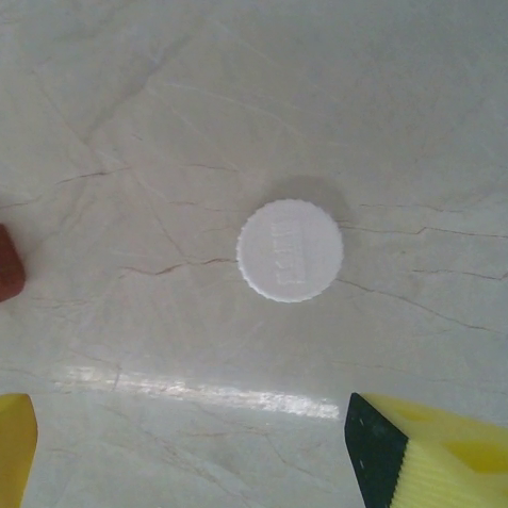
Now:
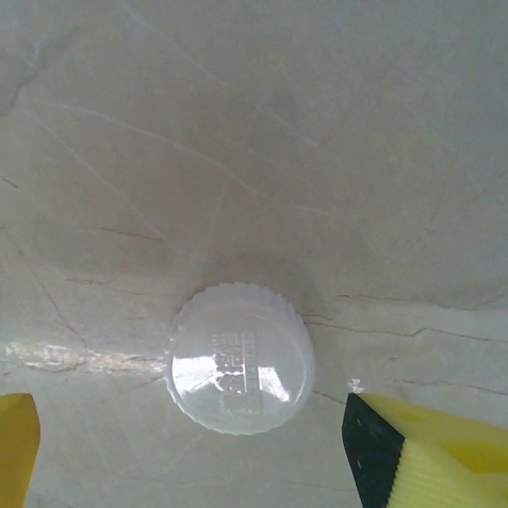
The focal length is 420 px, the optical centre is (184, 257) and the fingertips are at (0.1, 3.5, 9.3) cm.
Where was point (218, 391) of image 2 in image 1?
[275, 267]
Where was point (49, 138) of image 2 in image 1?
[164, 106]
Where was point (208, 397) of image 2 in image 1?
[267, 272]
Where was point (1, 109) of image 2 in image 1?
[135, 89]
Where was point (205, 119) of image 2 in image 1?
[264, 88]
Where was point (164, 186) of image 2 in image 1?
[238, 134]
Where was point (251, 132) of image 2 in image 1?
[295, 94]
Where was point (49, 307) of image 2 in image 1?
[156, 224]
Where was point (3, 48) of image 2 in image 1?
[139, 52]
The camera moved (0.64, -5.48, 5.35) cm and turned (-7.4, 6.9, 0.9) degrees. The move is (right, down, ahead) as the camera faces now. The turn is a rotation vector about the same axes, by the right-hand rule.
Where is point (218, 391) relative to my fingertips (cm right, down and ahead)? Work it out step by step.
In image 1: (275, 267)
Lens distortion: small
Without the rotation = (275, 267) rotated by (7.4, -6.9, -0.9) degrees = (223, 212)
Parallax in y = 212 - 391 = -179 px
Pixels from centre = 212 - 257 = -45 px
Depth = (focal length · move down - pixels from centre · move ahead) / parallax = (420 · (-5.48) - (-45) · 5.35) / (-179) = (-2301.6 - (-240.75)) / (-179) = -2060.85 / (-179) = 11.5 cm
Right of the camera = (x - centre x) · depth / focal length = (218 - 184) · 11.5 / 420 = 0.9 cm
Down from the camera = (y - centre y) · depth / focal length = (391 - 257) · 11.5 / 420 = 3.7 cm
Offset = (right, down, depth) - fingertips = (0.9, 3.7, 11.5) - (0.1, 3.5, 9.3) = (0.8, 0.2, 2.2) cm
Between the fingers? no
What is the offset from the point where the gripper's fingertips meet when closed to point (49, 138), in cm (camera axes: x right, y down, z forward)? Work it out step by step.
In image 1: (164, 106)
Lens distortion: small
Without the rotation = (164, 106) rotated by (7.4, -6.9, -0.9) degrees = (107, 39)
Parallax in y = 39 - 138 = -99 px
Pixels from centre = 39 - 257 = -218 px
Depth = (focal length · move down - pixels from centre · move ahead) / parallax = (420 · (-5.48) - (-218) · 5.35) / (-99) = (-2301.6 - (-1166.3)) / (-99) = -1135.3 / (-99) = 11.5 cm
Right of the camera = (x - centre x) · depth / focal length = (49 - 184) · 11.5 / 420 = -3.7 cm
Down from the camera = (y - centre y) · depth / focal length = (138 - 257) · 11.5 / 420 = -3.3 cm
Offset = (right, down, depth) - fingertips = (-3.7, -3.3, 11.5) - (0.1, 3.5, 9.3) = (-3.8, -6.8, 2.2) cm
Between the fingers? no
